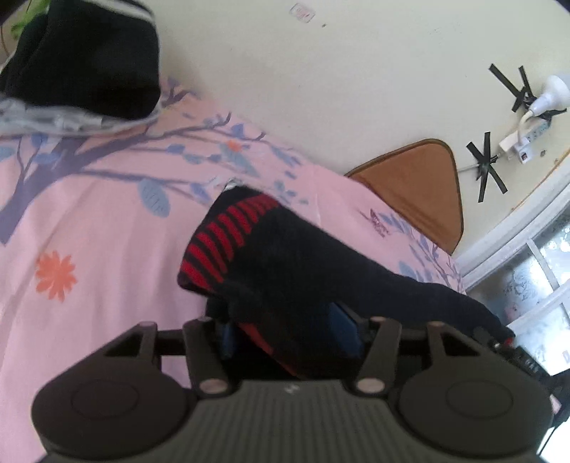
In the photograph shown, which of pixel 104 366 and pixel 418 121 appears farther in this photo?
pixel 418 121

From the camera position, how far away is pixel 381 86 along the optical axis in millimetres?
387

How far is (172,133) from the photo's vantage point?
0.287m

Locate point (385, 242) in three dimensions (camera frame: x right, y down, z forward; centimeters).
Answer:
(15.9, -0.6, 43.1)

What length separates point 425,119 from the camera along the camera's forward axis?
1.410 ft

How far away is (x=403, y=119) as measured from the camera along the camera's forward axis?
17.07 inches

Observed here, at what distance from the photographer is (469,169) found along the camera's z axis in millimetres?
510

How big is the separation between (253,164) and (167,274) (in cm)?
22.6

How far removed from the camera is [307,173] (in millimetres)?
441

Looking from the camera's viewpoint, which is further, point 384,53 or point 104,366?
point 384,53

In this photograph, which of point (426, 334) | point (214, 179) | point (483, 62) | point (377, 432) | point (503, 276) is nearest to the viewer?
point (377, 432)

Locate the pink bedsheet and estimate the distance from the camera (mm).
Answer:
(89, 221), 156 mm

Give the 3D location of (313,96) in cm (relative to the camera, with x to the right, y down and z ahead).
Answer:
(3.8, -25.5, 40.5)

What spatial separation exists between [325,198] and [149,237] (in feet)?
0.949

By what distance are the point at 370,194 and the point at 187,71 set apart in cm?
41.9

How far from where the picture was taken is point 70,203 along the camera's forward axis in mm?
150

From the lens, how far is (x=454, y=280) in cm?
57.0

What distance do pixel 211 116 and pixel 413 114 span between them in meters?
0.365
